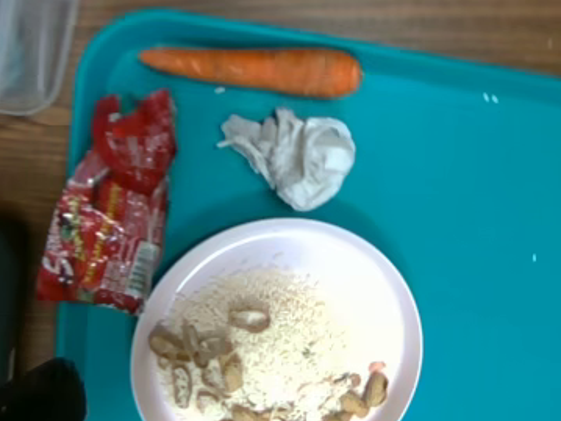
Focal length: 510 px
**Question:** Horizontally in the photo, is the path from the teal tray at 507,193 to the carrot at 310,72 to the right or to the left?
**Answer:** left

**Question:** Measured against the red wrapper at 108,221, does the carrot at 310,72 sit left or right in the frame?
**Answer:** right

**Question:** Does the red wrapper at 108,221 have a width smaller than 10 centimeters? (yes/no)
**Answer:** yes

